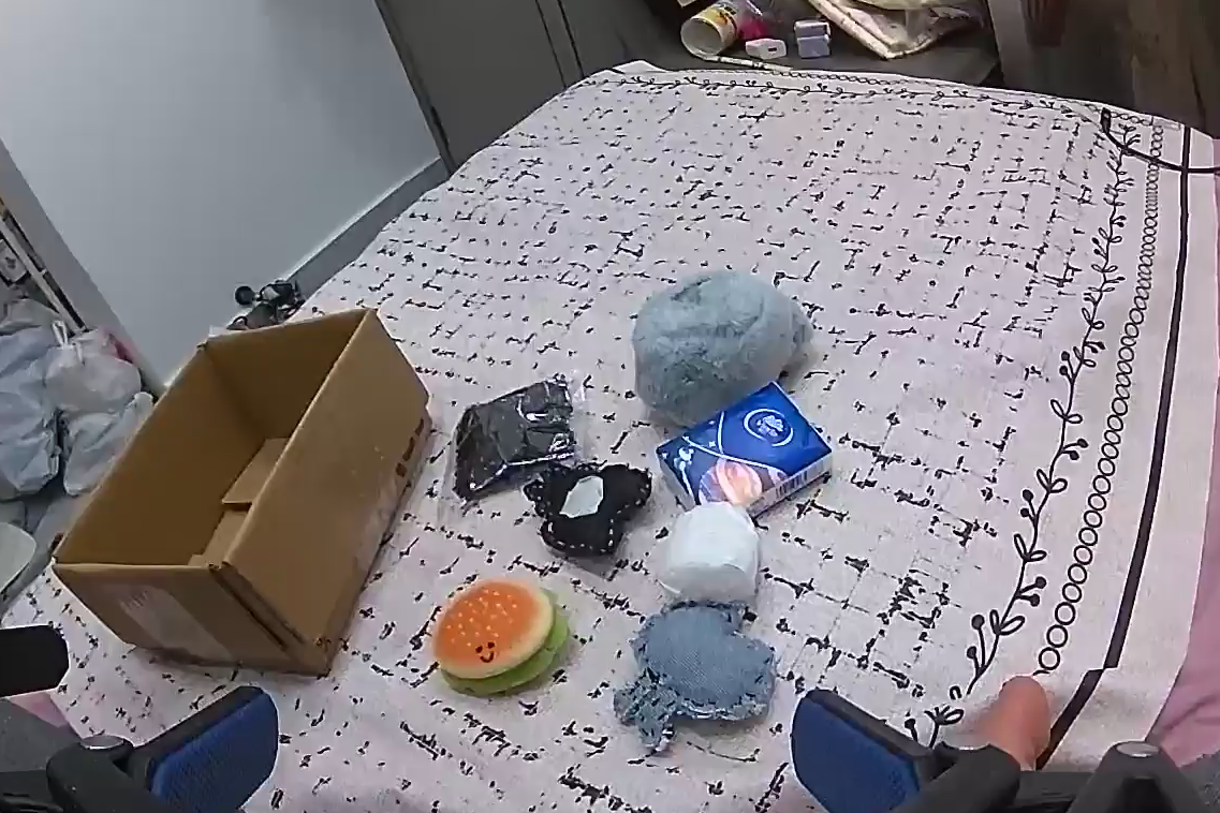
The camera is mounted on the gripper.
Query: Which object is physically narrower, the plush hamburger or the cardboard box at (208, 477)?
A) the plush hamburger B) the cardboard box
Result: A) the plush hamburger
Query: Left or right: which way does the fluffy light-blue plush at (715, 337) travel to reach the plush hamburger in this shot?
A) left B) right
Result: A) left
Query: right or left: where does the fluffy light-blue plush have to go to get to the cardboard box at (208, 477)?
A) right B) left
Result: B) left
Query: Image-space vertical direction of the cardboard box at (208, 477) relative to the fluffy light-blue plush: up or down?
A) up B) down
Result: B) down
